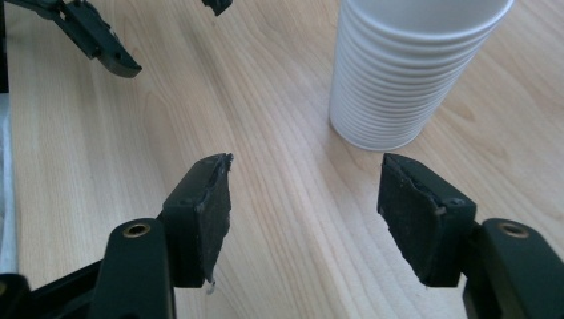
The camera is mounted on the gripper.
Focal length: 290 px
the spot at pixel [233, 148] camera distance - 228 mm.
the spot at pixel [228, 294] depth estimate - 187 mm.
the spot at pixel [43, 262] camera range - 207 mm.
